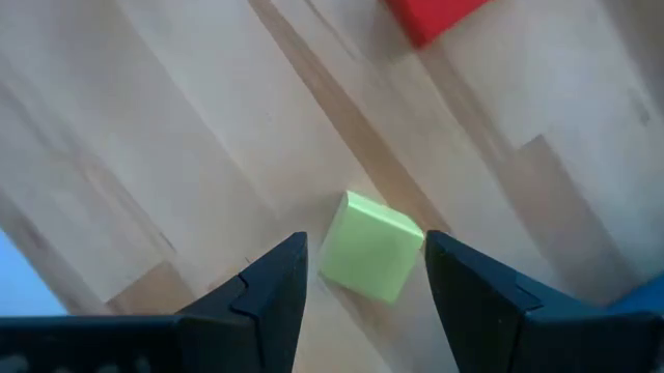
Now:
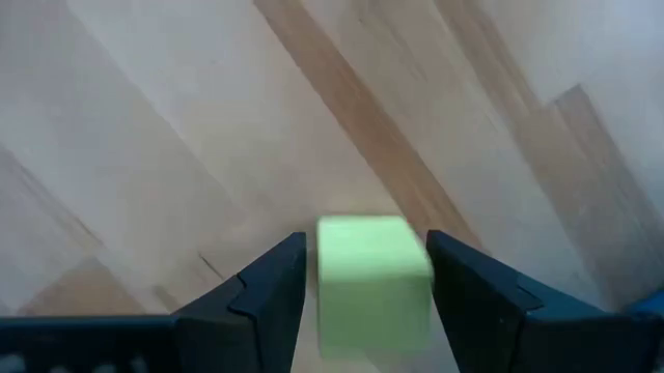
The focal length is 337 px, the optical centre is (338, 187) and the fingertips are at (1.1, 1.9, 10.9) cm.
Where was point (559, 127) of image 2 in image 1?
[529, 165]
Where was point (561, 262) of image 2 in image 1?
[537, 269]
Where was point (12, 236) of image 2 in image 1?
[109, 243]
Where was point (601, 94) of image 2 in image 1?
[560, 142]
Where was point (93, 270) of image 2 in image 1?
[167, 272]
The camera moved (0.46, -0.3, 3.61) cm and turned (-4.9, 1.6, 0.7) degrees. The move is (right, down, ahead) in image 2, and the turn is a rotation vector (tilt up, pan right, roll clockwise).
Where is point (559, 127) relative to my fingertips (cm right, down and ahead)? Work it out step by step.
Same point in image 1: (529, 165)
Lens distortion: small
With the camera's turn undone = (529, 165) rotated by (4.9, -1.6, -0.7) degrees = (518, 134)
Shift in x = 518 - 559 = -41 px
Pixels from centre = 518 - 338 = 180 px
Depth = (focal length * move right - pixels from centre * move ahead) / shift = (337 * 0.46 - 180 * 3.61) / (-41) = (155.02 - 649.8) / (-41) = -494.78 / (-41) = 12.1 cm
Right of the camera ≈ 8.1 cm
Down from the camera ≈ -2.2 cm
From the fingertips = (right, down, depth) - fingertips = (8.1, -2.2, 12.1) - (1.1, 1.9, 10.9) = (7.0, -4.1, 1.2) cm
Is that point where the fingertips would close? no
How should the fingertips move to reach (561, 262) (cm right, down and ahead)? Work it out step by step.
Same point in image 1: (537, 269)
Lens distortion: small
With the camera's turn undone = (537, 269) rotated by (4.9, -1.6, -0.7) degrees = (522, 236)
Shift in x = 522 - 561 = -39 px
Pixels from centre = 522 - 338 = 184 px
Depth = (focal length * move right - pixels from centre * move ahead) / shift = (337 * 0.46 - 184 * 3.61) / (-39) = (155.02 - 664.24) / (-39) = -509.22 / (-39) = 13.1 cm
Right of the camera = (x - centre x) * depth / focal length = (561 - 338) * 13.1 / 337 = 8.7 cm
Down from the camera = (y - centre y) * depth / focal length = (262 - 187) * 13.1 / 337 = 2.9 cm
From the fingertips = (right, down, depth) - fingertips = (8.7, 2.9, 13.1) - (1.1, 1.9, 10.9) = (7.6, 1.0, 2.2) cm
Is that point where the fingertips would close? no
